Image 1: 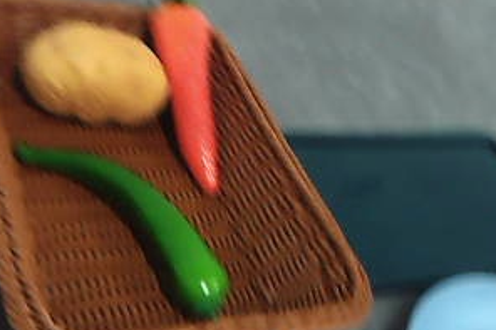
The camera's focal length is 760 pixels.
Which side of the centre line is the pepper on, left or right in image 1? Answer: left
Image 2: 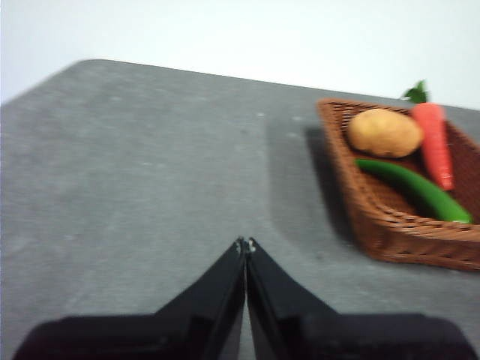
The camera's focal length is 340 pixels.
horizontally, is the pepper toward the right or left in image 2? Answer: right
